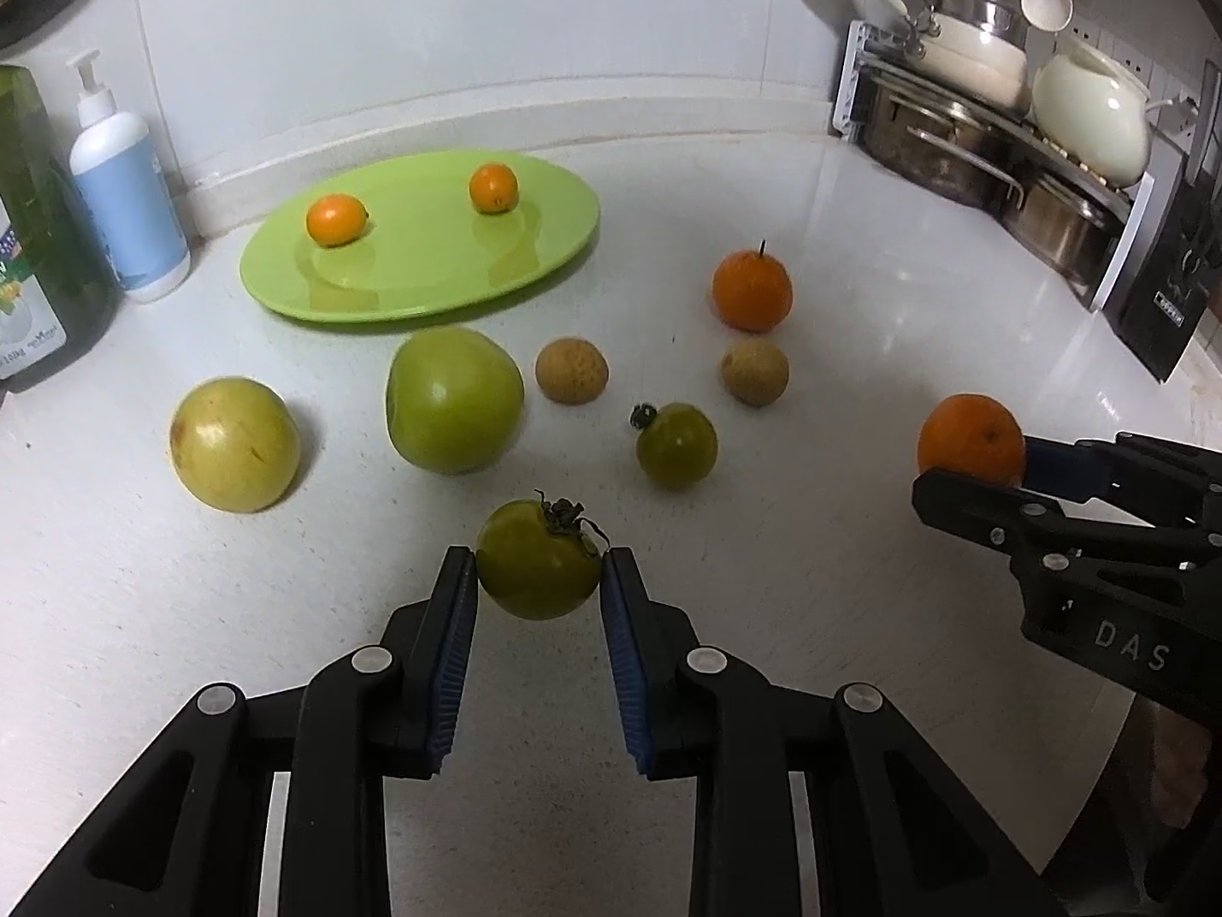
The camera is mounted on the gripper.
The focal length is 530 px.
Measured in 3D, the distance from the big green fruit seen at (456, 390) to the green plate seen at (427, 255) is 0.161 m.
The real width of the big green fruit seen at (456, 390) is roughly 0.045 m.
